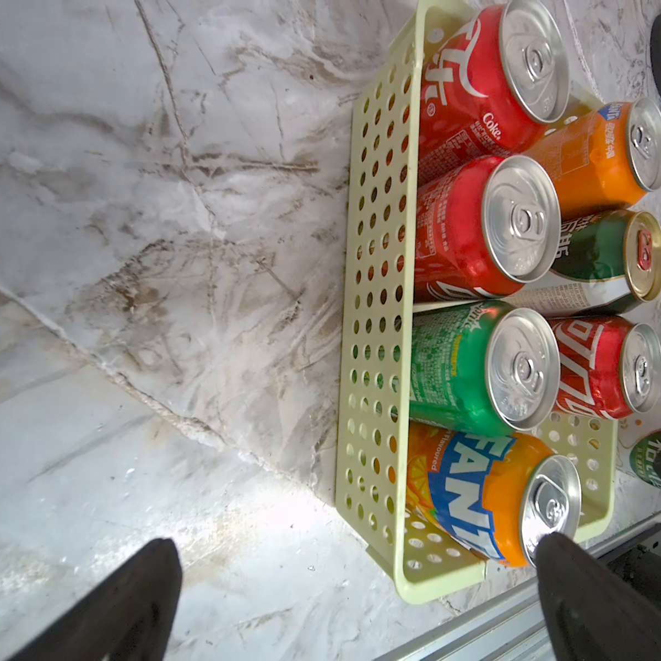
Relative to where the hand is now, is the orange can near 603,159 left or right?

Right.

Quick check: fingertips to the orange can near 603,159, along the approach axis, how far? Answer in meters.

About 0.184 m.

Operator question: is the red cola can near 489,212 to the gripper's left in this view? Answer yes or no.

No.

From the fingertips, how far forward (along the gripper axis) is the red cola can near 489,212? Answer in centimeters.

About 11.1 cm.

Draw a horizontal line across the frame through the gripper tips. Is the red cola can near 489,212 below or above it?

Above.

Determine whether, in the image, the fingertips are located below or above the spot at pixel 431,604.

Above.

